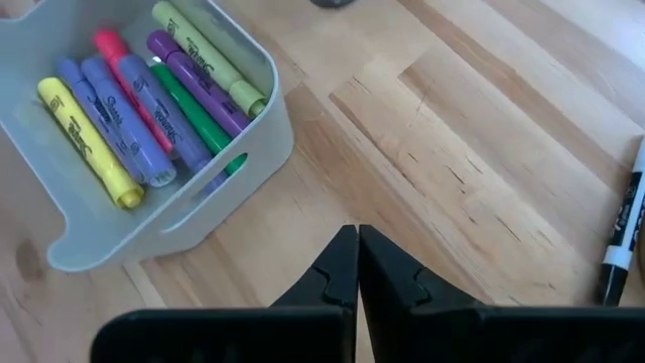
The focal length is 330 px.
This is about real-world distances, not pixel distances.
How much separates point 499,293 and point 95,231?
9.48 inches

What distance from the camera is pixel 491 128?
21.9cm

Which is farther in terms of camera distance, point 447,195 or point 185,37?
point 185,37

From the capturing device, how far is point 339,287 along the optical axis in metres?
0.064

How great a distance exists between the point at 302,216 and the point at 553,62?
0.203 meters

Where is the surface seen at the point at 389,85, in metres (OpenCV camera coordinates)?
(0.044, -0.070, 0.234)

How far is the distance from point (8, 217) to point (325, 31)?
279 mm

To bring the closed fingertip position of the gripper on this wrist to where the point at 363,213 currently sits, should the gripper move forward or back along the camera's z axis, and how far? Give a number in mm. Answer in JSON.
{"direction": "forward", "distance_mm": 107}

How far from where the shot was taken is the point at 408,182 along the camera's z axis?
217mm

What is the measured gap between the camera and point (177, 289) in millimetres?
218

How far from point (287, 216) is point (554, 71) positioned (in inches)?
8.21

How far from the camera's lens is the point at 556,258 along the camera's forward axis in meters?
0.197

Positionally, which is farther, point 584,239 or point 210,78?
point 210,78

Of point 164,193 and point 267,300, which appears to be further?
point 164,193

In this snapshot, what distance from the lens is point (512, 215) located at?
205 millimetres

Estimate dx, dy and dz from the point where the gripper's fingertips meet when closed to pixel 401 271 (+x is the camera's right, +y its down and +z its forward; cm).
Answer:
(0.6, 0.1, -3.8)

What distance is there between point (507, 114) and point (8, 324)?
37.3 cm

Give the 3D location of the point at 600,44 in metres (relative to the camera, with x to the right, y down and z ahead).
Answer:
(0.188, -0.095, 0.224)

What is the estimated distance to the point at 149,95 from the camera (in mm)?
213

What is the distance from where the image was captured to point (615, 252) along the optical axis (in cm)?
18.7

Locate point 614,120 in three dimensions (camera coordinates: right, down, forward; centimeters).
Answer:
(18.7, -4.1, 21.2)

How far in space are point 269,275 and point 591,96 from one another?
9.64 inches

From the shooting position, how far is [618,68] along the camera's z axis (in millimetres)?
219

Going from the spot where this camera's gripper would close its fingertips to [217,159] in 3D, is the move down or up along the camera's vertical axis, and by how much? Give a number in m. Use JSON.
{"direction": "up", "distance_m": 0.029}

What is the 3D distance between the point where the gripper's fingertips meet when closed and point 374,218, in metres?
0.107
